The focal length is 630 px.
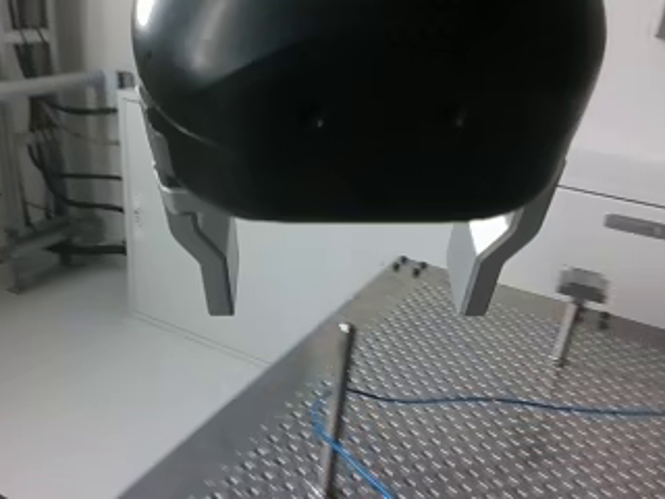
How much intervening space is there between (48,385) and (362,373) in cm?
127.2

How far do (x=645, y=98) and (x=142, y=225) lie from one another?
1315mm

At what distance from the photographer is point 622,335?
0.777 metres

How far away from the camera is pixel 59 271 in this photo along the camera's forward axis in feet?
7.247

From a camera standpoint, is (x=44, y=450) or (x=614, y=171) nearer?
(x=614, y=171)

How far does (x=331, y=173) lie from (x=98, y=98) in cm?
213.5

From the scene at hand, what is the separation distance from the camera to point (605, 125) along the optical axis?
1408 mm

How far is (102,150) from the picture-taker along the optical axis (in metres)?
2.066

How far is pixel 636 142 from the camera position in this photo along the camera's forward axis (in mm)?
1392

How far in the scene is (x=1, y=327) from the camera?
6.096 feet

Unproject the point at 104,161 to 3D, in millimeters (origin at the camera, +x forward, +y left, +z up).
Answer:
(2083, 758, 295)

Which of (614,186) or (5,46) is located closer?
(614,186)

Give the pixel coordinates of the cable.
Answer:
[518,404]

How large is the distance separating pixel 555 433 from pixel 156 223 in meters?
1.421

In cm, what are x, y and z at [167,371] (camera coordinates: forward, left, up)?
(173.8, 46.2, -34.1)

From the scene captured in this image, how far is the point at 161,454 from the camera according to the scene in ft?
4.735

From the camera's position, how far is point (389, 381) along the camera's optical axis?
64.1 cm

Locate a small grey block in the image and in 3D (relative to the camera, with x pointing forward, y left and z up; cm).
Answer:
(582, 283), at (63.0, -24.3, -3.4)

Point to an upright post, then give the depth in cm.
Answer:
[337, 406], 45.4 cm

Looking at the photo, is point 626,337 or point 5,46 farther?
point 5,46
